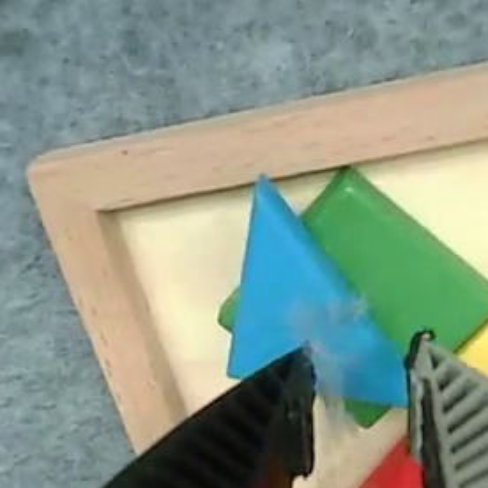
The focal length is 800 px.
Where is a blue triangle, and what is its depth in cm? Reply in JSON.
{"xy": [296, 299], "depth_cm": 12.8}
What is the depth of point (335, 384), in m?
0.135
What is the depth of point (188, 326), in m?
0.148
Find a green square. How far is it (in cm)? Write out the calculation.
Location: (418, 285)
Opposite edges: (316, 200), (468, 337)
Apparent size = √((468 - 316)² + (337 - 200)²) = 205 px
Actual size ≈ 3.6 cm
Depth = focal length × actual size / apparent size = 800 × 3.6 / 205 = 14.0 cm
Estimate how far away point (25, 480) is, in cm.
16.7
